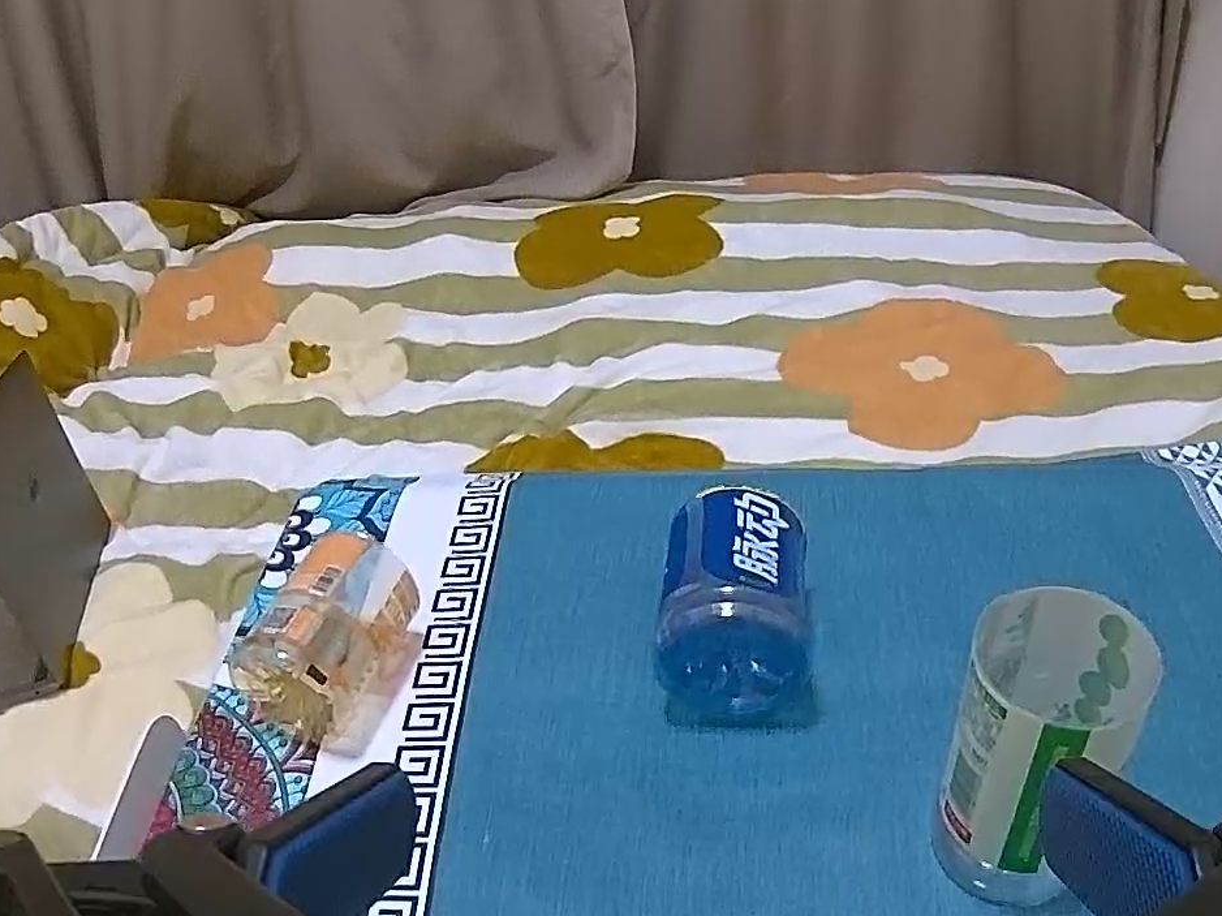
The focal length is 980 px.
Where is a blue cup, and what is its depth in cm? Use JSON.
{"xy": [732, 602], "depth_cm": 37.6}
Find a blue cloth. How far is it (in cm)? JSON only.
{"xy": [615, 817], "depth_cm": 37.2}
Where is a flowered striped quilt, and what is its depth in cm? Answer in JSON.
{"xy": [615, 323], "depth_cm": 104.8}
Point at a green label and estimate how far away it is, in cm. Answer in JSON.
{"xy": [1032, 739], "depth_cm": 28.1}
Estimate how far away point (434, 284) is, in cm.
114.2
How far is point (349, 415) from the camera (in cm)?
96.0
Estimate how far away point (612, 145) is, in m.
1.31
